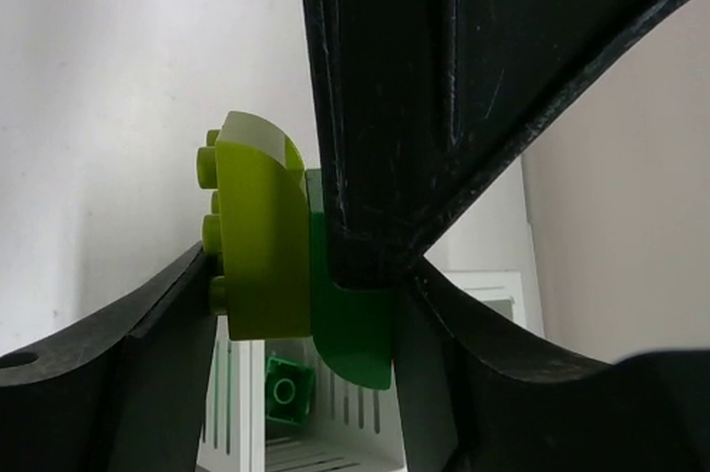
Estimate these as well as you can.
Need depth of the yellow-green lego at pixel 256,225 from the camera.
The yellow-green lego at pixel 256,225 sits about 0.121 m away.
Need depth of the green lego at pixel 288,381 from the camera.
The green lego at pixel 288,381 sits about 0.314 m away.
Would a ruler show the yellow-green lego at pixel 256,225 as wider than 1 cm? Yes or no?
Yes
